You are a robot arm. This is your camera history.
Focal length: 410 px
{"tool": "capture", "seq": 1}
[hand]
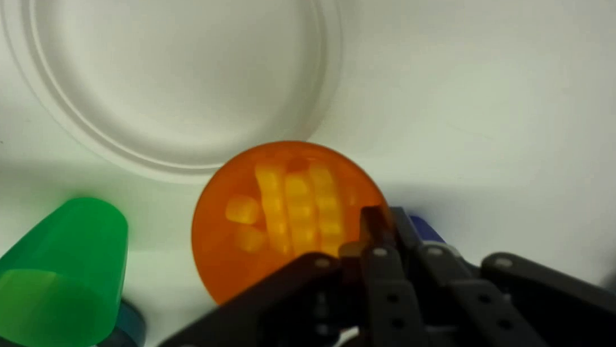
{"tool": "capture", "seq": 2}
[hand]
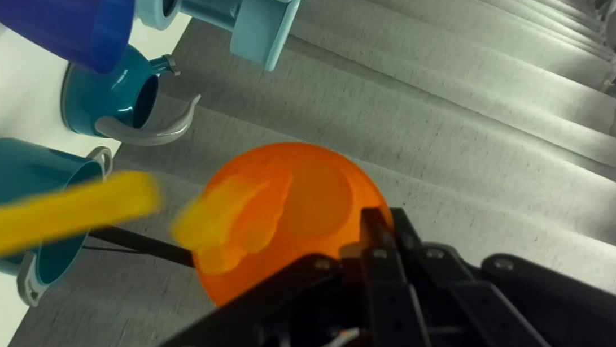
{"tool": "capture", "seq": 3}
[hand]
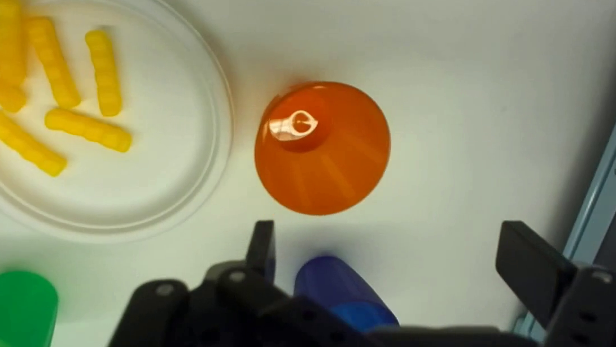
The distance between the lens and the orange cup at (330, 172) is 9.6 inches.
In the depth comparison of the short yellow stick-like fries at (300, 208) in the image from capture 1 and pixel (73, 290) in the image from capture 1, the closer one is the short yellow stick-like fries at (300, 208) in the image from capture 1.
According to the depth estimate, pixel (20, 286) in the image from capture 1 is 8.9 inches from the camera.
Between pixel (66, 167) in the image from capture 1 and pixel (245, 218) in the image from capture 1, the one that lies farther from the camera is pixel (66, 167) in the image from capture 1.
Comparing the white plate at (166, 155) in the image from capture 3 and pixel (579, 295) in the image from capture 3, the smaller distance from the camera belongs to pixel (579, 295) in the image from capture 3.
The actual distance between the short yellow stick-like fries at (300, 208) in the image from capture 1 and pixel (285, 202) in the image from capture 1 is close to 0.3 inches.
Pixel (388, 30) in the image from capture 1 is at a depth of 9.6 inches.
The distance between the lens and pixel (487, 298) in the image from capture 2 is 3.8 inches.
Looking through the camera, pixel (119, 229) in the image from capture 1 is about 11.6 inches away.
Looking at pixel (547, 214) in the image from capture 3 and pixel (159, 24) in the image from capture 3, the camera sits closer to pixel (159, 24) in the image from capture 3.
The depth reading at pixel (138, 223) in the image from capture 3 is 12.0 inches.
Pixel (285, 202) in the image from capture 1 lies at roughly 6.8 inches from the camera.
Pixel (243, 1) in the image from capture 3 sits 10.6 inches from the camera.
